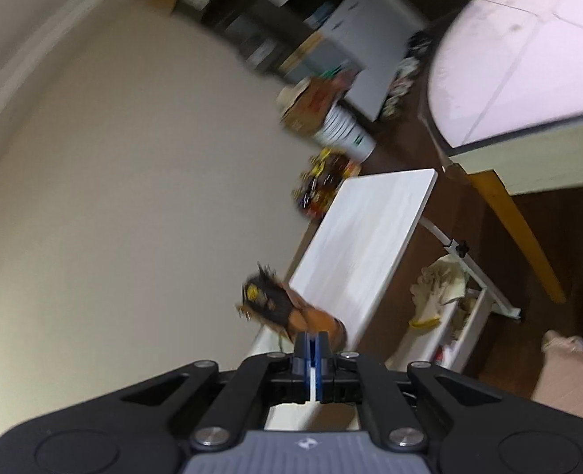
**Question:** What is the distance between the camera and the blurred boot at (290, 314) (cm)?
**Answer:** 65.4 centimeters

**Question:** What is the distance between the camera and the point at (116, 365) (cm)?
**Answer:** 176.1 centimeters

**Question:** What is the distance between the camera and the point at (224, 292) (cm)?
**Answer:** 211.6 centimeters

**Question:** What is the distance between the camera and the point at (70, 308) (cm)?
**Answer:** 166.4 centimeters

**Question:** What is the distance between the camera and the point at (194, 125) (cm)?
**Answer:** 207.6 centimeters

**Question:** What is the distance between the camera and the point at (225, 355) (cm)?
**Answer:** 208.7 centimeters

